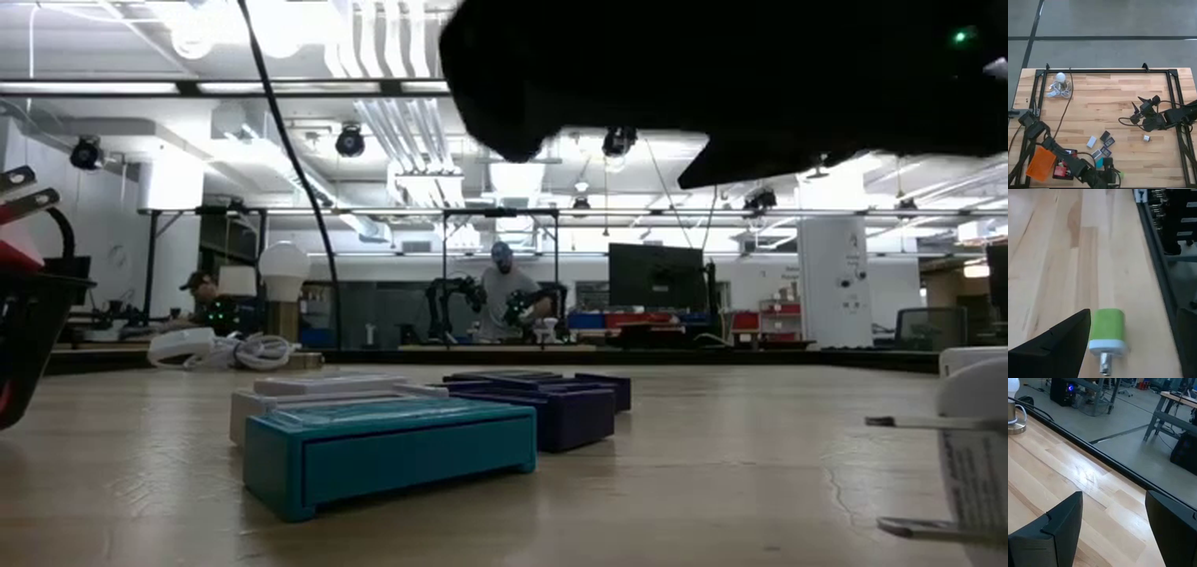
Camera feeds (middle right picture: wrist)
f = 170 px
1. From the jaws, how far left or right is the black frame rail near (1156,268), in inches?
Roughly 1.5 inches right.
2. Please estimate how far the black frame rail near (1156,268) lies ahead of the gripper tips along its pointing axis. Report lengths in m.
Still 0.114 meters.
